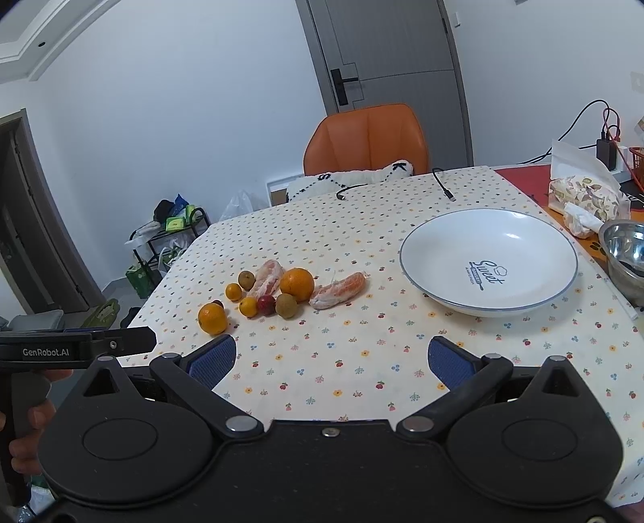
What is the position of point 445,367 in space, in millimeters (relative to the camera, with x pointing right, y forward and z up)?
(46, 109, -41)

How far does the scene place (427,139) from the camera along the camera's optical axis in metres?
1.737

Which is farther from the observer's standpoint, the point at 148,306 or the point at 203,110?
the point at 203,110

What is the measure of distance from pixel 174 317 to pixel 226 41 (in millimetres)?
1838

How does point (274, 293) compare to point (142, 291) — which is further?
point (142, 291)

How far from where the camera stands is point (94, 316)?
6.869 ft

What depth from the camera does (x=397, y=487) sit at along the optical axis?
0.129 ft

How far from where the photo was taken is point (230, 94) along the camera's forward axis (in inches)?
63.30

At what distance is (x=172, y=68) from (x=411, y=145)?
170.2 cm

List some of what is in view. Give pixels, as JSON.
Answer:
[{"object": "wide white ceramic bowl", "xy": [443, 298]}]

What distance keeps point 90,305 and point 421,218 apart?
10.335 ft

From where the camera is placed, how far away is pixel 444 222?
38.3cm

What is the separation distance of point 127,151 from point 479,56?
7.889ft

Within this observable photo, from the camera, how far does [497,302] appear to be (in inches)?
10.83

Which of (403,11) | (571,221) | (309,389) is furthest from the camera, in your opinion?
(403,11)

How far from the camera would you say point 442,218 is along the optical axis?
38.5 centimetres

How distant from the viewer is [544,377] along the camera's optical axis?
0.065 meters

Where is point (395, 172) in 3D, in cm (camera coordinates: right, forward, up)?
(21.1, 93.2, 30.1)
